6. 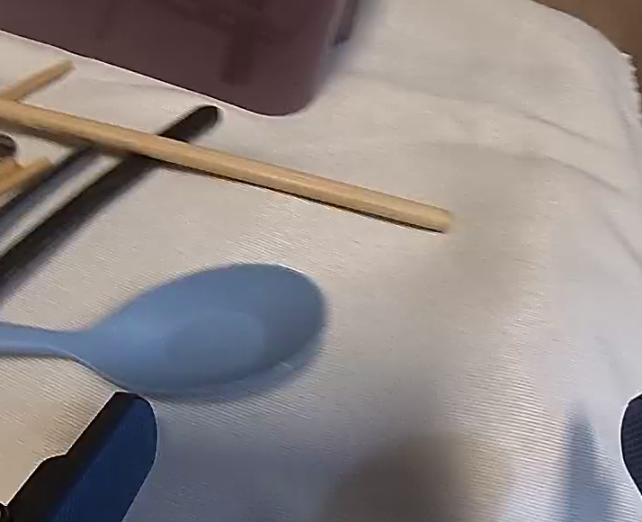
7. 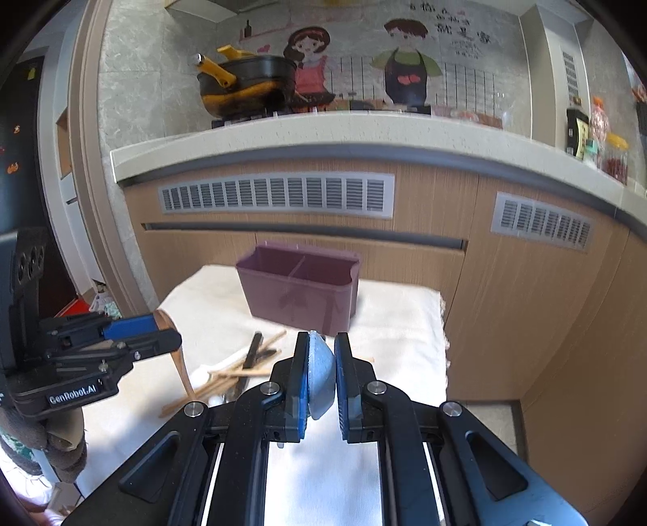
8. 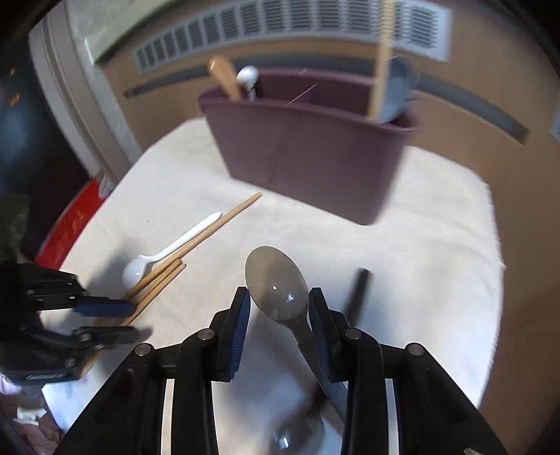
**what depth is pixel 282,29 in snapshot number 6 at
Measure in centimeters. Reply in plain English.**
The image puts pixel 282,29 in snapshot number 6 at a depth of 17.0cm.

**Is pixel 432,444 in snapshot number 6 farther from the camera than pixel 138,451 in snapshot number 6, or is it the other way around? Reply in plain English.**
Comparing pixel 138,451 in snapshot number 6 and pixel 432,444 in snapshot number 6, the more distant object is pixel 432,444 in snapshot number 6.

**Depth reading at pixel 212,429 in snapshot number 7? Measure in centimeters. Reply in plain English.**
The image puts pixel 212,429 in snapshot number 7 at a depth of 6.2cm.

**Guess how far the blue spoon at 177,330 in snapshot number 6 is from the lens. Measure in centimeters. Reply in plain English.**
The z-distance from the camera to the blue spoon at 177,330 in snapshot number 6 is 14.1cm.

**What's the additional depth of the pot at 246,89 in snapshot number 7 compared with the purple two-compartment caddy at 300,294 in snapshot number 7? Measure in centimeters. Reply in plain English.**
Compared with the purple two-compartment caddy at 300,294 in snapshot number 7, the pot at 246,89 in snapshot number 7 is farther from the lens by 16.0cm.

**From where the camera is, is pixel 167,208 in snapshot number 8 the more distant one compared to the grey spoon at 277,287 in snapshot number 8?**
Yes.

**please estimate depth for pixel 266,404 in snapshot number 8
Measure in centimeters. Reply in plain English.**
Pixel 266,404 in snapshot number 8 lies at roughly 11.6cm from the camera.

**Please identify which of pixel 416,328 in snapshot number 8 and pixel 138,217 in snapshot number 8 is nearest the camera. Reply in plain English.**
Of pixel 416,328 in snapshot number 8 and pixel 138,217 in snapshot number 8, the one in front from the camera's view is pixel 416,328 in snapshot number 8.

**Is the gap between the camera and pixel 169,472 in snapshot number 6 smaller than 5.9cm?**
No.

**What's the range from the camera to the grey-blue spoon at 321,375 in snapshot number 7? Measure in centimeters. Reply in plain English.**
The distance between the lens and the grey-blue spoon at 321,375 in snapshot number 7 is 9.9cm.

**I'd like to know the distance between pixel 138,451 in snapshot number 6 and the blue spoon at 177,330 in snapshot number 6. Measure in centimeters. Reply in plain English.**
The vector from pixel 138,451 in snapshot number 6 to the blue spoon at 177,330 in snapshot number 6 has a length of 4.0cm.

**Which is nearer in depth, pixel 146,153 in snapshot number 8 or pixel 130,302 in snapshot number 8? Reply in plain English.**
Looking at pixel 146,153 in snapshot number 8 and pixel 130,302 in snapshot number 8, the camera sits closer to pixel 130,302 in snapshot number 8.

